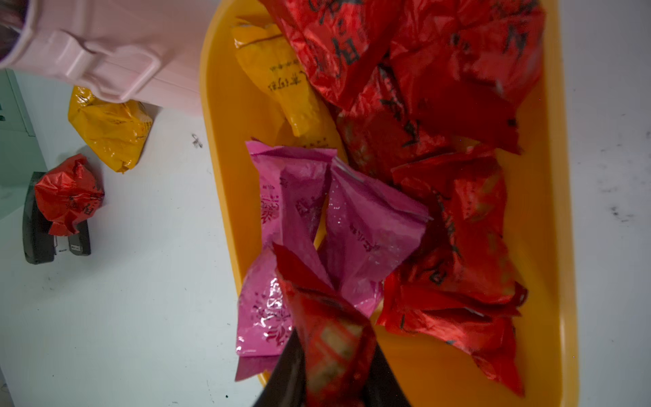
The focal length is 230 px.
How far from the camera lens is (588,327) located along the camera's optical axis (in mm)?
142

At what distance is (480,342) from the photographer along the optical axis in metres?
0.118

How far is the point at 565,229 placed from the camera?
0.088 meters

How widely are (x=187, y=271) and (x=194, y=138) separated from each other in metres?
0.132

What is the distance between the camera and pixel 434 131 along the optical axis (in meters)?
0.117

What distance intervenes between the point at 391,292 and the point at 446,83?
0.106m

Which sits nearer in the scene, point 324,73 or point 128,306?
point 324,73

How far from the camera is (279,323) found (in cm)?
11.4

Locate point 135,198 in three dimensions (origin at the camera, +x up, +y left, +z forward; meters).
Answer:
(0.005, 0.215, 0.258)

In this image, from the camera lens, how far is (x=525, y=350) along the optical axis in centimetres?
11.2

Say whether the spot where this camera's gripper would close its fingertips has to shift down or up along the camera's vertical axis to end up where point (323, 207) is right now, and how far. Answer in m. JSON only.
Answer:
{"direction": "up", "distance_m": 0.048}

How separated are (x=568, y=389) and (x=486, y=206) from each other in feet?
0.246

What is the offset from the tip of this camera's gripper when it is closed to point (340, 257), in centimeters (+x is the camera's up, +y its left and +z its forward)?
(2.3, -0.7, 2.9)

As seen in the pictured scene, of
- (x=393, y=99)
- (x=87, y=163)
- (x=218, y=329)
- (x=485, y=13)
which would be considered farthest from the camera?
(x=87, y=163)

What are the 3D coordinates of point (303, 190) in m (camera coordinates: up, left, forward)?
(0.006, 0.012, 0.119)

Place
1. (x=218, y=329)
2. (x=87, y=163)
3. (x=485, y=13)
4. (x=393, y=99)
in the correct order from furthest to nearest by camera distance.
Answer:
1. (x=87, y=163)
2. (x=218, y=329)
3. (x=393, y=99)
4. (x=485, y=13)

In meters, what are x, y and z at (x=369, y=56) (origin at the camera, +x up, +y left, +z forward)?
(0.062, -0.020, 0.105)

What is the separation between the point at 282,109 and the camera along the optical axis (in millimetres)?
131

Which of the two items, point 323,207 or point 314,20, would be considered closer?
point 314,20

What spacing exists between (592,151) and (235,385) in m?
0.350

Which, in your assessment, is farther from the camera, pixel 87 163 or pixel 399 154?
pixel 87 163

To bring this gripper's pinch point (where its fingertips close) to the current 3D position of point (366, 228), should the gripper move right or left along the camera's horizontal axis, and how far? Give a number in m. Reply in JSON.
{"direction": "right", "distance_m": 0.019}

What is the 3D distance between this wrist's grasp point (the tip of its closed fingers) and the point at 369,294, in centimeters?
3.9

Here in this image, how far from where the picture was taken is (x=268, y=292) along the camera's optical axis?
113 millimetres

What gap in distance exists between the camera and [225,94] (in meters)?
0.139

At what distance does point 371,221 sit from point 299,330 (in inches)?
2.30

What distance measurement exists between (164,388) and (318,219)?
332mm
